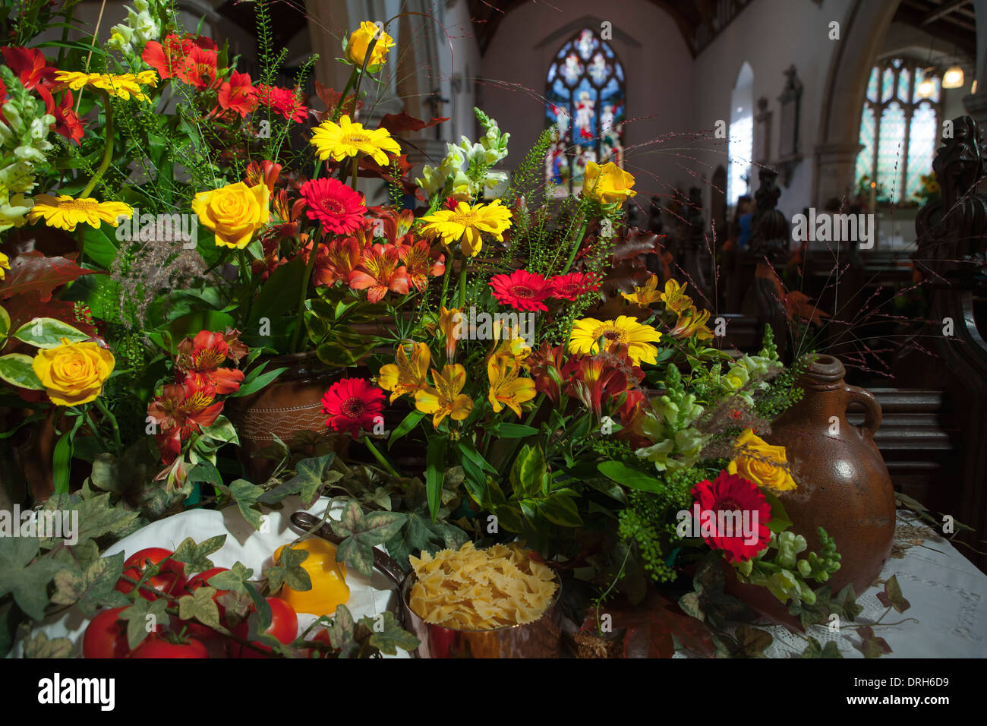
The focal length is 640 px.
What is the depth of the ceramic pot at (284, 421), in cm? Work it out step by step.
Opposite edges: (237, 452), (343, 373)
Physical span ~ 15.4 cm
Apparent span = sqrt((343 - 237)**2 + (452 - 373)**2) = 132 px
Depth = focal length * physical span / apparent span = 640 * 15.4 / 132 = 74.7 cm
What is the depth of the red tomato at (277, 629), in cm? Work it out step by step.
Opposite edges: (233, 657), (290, 605)
Physical span ~ 7.0 cm
Apparent span = sqrt((290 - 233)**2 + (657 - 605)**2) = 77 px
Depth = focal length * physical span / apparent span = 640 * 7.0 / 77 = 58.2 cm
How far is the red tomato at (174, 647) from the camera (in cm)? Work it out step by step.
Opposite edges: (130, 653), (208, 653)
Physical span ~ 6.4 cm
Apparent span = 208 - 130 = 78 px
Depth = focal length * physical span / apparent span = 640 * 6.4 / 78 = 52.5 cm
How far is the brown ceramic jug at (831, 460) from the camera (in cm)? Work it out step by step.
Opposite edges: (821, 354), (857, 594)
Physical span ~ 25.4 cm
Apparent span = sqrt((857 - 821)**2 + (594 - 354)**2) = 243 px
Depth = focal length * physical span / apparent span = 640 * 25.4 / 243 = 66.9 cm
